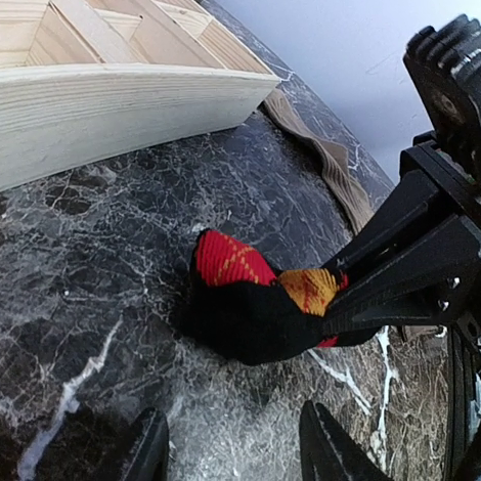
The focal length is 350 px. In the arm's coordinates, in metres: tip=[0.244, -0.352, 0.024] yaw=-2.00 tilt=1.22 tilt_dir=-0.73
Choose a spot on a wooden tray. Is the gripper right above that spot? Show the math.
Wooden tray: pixel (33, 84)
Going straight down, the gripper lands at: (182, 432)
Error right in the image ≈ -0.087 m
Error up in the image ≈ 0.071 m
Image right, in the arm's axes = (cos(yaw), sin(yaw)) = (cos(-2.00), sin(-2.00)) = (-0.416, -0.909)
Image up, in the arm's axes = (-sin(yaw), cos(yaw)) = (0.909, -0.416)
Move = error right * image right + error up * image up = -0.087 * (-0.416, -0.909) + 0.071 * (0.909, -0.416) = (0.101, 0.050) m
Target = tip + move = (0.244, -0.352) + (0.101, 0.050) = (0.345, -0.302) m
Length of the move = sqrt(0.101^2 + 0.050^2) = 0.113 m
Lined up (within 0.02 m)? 0.113 >= 0.02, so no
